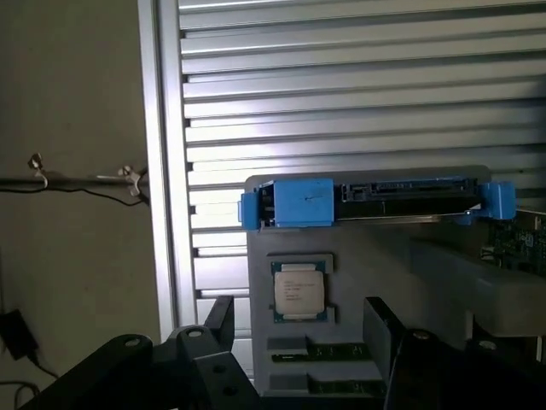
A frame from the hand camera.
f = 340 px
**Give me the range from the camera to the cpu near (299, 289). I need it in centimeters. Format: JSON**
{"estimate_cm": 28.9}

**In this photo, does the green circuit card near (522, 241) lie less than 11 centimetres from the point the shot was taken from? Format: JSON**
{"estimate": false}

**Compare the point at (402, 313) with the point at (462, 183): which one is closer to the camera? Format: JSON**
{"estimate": "point at (462, 183)"}

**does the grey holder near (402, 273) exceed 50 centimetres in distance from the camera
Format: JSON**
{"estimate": false}

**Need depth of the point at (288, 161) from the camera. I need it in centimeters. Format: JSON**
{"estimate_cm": 30.7}

